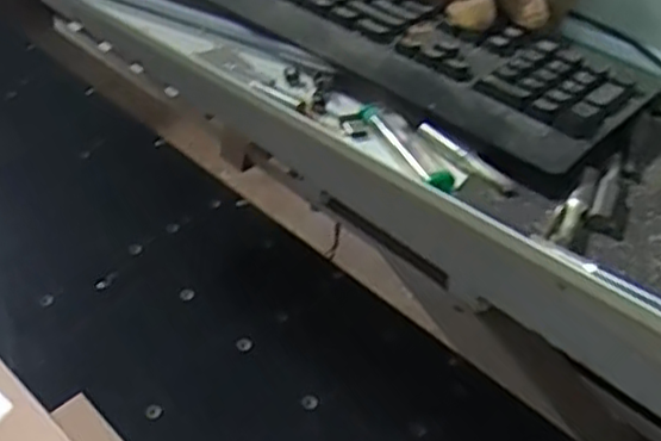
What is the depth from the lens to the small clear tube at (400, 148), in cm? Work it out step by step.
Edge pixels: (361, 109), (453, 190)
Real size across the view ≈ 7.7 cm
Size in pixels = √((453 - 361)² + (190 - 109)²) = 123 px
Focal length ≈ 790 px
Depth = focal length · real size / size in pixels = 790 · 7.7 / 123 = 49.5 cm
